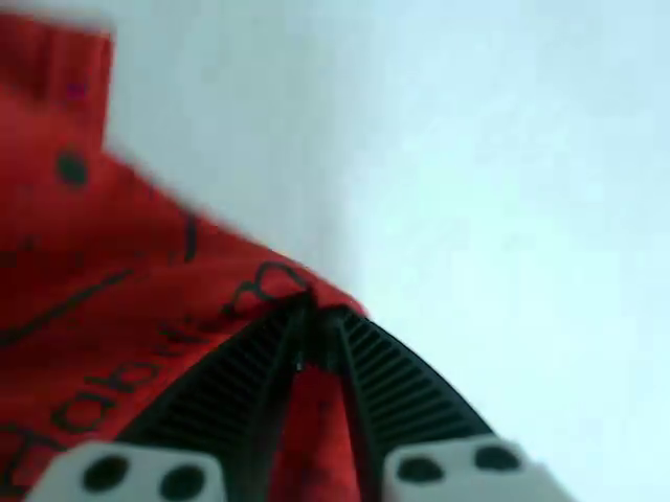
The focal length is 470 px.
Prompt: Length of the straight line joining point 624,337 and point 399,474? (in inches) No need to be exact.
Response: 7 in

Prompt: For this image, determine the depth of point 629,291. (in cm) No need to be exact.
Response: 22 cm

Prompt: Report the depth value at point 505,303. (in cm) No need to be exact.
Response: 20 cm

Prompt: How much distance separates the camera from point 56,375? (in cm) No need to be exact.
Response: 14 cm

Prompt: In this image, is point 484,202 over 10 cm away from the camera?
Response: Yes

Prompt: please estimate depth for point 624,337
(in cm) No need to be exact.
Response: 22 cm

